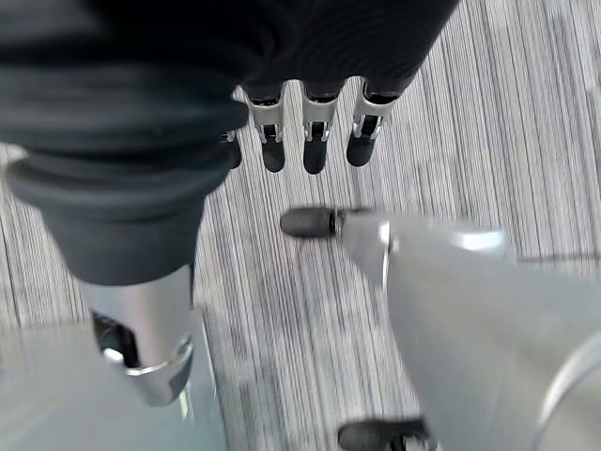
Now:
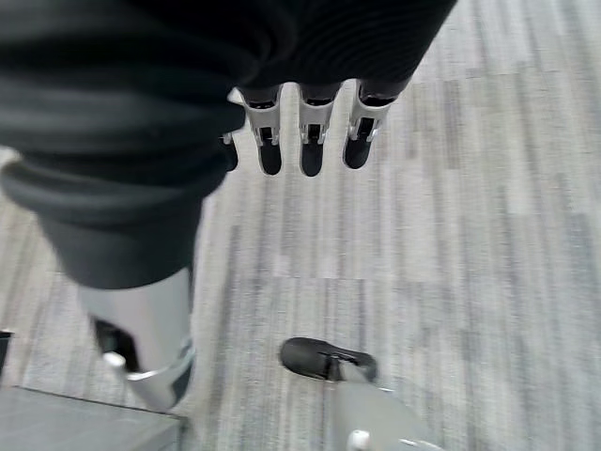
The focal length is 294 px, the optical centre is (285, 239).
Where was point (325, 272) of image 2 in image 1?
hidden
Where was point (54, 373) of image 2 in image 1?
[51, 304]
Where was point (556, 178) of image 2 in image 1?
out of view
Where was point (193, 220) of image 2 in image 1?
on the gripper
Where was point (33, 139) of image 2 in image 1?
on the gripper
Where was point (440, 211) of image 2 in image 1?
hidden
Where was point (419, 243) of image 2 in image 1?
hidden
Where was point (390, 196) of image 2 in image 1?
hidden
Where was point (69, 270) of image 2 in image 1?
on the gripper
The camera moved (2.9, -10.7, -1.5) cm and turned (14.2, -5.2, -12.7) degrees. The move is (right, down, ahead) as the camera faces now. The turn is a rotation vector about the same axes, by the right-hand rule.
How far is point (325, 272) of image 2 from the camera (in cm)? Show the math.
Match in image 1: hidden, so can't triangulate
Depth by eye ≈ 59.7 cm
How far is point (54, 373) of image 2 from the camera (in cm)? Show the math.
Match in image 1: (51, 304)
Lens distortion: small
With the camera's turn undone = (51, 304) rotated by (-14.2, 5.2, 12.7) degrees = (62, 326)
Shift in y = 326 − 373 = -47 px
Pixels from centre = 326 − 239 = 87 px
Depth = (focal length × move down − pixels from centre × move ahead) ÷ shift = (294 × (-10.7) − 87 × (-1.5)) ÷ (-47) = (-3145.8 − (-130.5)) ÷ (-47) = -3015.3 ÷ (-47) = 64.2 cm
